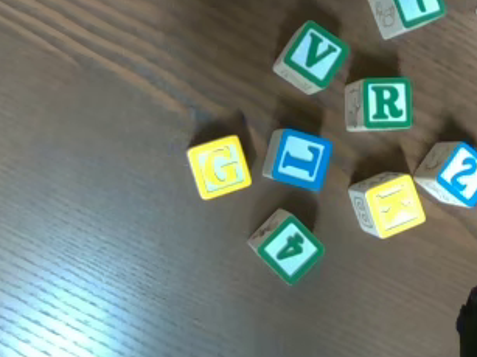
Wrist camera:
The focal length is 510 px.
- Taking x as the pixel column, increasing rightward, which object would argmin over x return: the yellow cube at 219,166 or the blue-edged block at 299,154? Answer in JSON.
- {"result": "the yellow cube"}
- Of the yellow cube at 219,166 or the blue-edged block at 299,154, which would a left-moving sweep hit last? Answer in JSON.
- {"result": "the yellow cube"}
